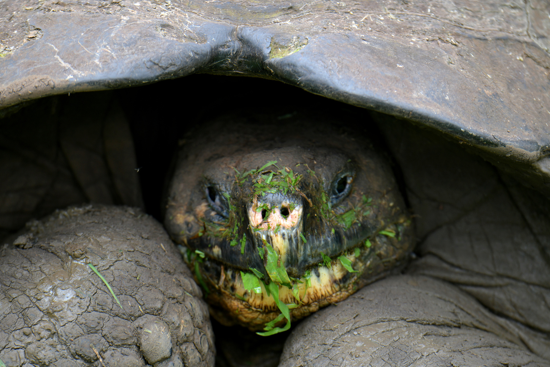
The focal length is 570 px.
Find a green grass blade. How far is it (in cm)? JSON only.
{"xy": [105, 283], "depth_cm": 28.1}
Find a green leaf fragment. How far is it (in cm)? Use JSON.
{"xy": [283, 312], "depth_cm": 30.8}
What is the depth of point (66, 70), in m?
0.26
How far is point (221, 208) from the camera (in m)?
0.34
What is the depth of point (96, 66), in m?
0.26
